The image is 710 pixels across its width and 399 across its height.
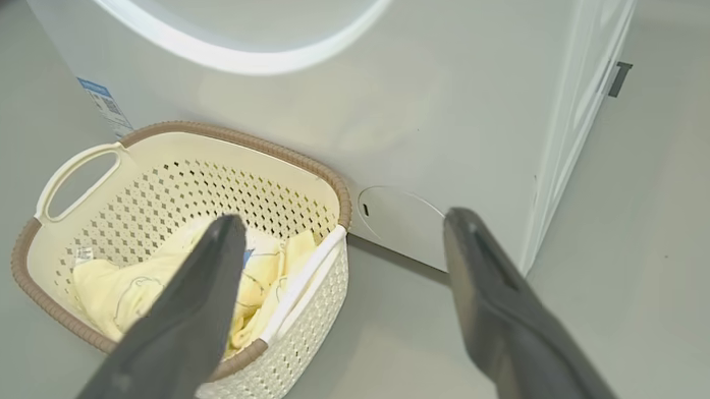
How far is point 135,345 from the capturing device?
0.076m

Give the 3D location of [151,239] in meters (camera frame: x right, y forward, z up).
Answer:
(-0.240, 0.595, -0.047)

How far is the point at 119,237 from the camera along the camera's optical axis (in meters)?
0.560

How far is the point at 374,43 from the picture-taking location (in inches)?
13.25

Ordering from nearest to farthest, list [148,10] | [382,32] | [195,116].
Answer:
[382,32]
[148,10]
[195,116]

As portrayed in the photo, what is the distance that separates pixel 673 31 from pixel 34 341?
968 millimetres

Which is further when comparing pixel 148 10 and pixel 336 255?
pixel 148 10

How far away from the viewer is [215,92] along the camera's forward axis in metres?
0.490

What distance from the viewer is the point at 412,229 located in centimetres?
49.1

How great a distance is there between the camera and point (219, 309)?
0.300 ft

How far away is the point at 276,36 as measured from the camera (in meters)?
0.410

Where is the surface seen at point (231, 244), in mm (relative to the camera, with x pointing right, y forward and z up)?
(-24, 100, -9)

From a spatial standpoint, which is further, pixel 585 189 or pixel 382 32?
pixel 585 189

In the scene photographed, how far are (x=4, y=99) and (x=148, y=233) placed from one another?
544 mm

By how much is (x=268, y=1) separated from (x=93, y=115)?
564 millimetres

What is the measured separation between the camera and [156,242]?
603 millimetres

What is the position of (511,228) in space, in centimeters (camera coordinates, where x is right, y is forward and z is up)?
(12.4, 41.0, -2.3)

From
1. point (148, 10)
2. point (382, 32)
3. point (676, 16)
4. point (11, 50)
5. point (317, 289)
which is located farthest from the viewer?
point (11, 50)

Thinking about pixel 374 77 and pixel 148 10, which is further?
pixel 148 10

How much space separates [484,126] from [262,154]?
25.2 cm

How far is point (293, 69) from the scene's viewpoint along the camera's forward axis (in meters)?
0.407

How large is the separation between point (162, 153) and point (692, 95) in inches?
27.02

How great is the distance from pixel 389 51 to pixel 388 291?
287 mm
